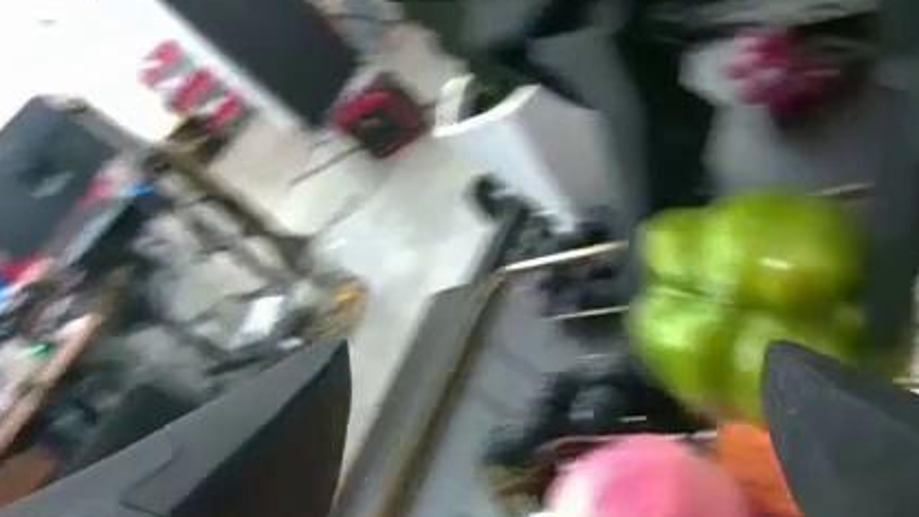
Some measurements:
(1) How far left or right of the fingertips is the green pepper in centimeters?
Solution: 4.7 centimeters right.
(2) Moving forward 10 centimeters along where it's aimed, does the hand stay short of the green pepper?
Solution: No.
